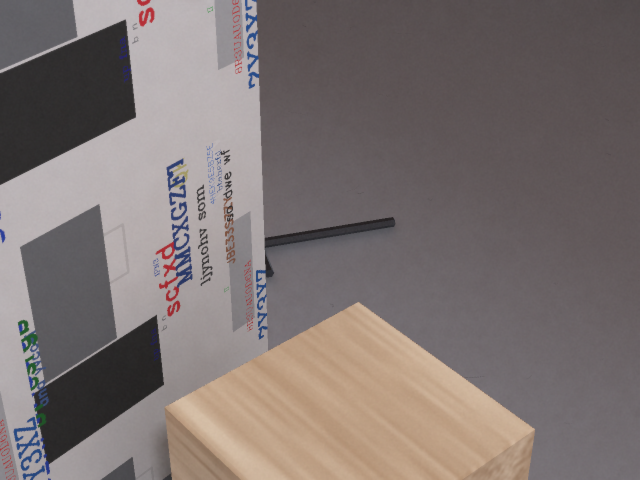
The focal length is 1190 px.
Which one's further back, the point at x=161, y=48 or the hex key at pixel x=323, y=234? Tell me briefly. That would be the hex key at pixel x=323, y=234.
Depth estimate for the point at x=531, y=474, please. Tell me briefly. I'd say 31.8 cm.
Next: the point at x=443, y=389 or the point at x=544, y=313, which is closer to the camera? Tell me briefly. The closer one is the point at x=443, y=389.
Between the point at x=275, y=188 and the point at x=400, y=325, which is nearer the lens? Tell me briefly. The closer one is the point at x=400, y=325.
